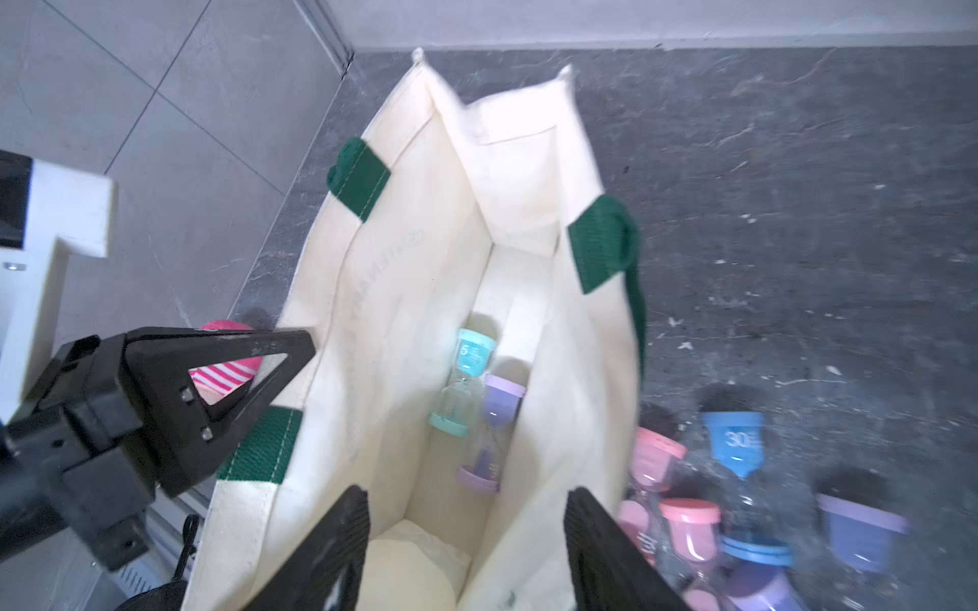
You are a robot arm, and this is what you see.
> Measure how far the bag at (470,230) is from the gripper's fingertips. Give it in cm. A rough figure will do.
Approx. 27 centimetres.
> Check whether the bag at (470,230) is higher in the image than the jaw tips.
Yes.
